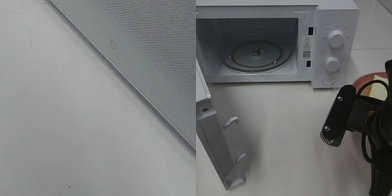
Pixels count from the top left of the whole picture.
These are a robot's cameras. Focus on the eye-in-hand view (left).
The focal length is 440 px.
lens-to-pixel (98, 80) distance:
45.1 cm
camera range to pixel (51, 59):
46.0 cm
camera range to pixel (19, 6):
49.8 cm
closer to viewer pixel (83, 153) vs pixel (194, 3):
pixel (194, 3)
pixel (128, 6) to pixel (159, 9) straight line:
3.8 cm
